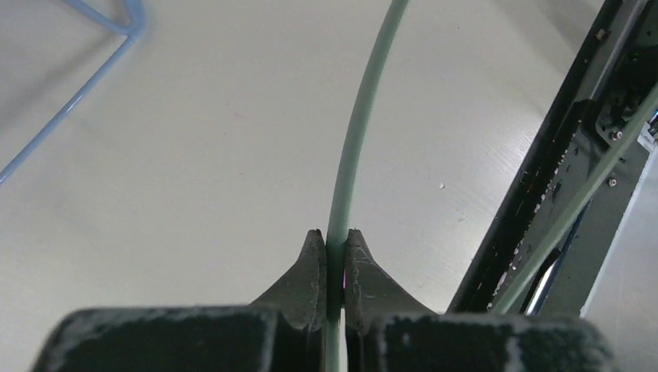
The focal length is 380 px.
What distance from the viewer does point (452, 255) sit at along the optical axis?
358 millimetres

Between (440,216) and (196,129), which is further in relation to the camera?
(440,216)

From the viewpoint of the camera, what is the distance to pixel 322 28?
0.314m

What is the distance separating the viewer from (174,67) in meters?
0.278

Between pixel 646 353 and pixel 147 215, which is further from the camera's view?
pixel 646 353

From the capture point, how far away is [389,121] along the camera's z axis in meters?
0.335

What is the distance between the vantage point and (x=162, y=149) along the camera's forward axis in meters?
0.276

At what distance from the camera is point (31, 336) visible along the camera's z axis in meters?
0.250

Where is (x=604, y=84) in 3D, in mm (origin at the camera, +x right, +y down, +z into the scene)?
(316, -117, 417)

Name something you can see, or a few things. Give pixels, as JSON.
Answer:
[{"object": "green bar", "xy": [368, 104]}]

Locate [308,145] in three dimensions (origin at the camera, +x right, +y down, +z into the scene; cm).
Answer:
(-1.6, -3.3, 31.1)

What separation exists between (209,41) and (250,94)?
48 mm

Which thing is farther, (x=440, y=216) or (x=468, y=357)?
(x=440, y=216)

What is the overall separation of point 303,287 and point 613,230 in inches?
18.74

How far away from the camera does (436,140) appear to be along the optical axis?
1.152ft

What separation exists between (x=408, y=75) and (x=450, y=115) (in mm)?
57

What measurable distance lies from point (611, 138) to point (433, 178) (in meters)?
0.237

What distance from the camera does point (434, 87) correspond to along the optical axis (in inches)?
13.77
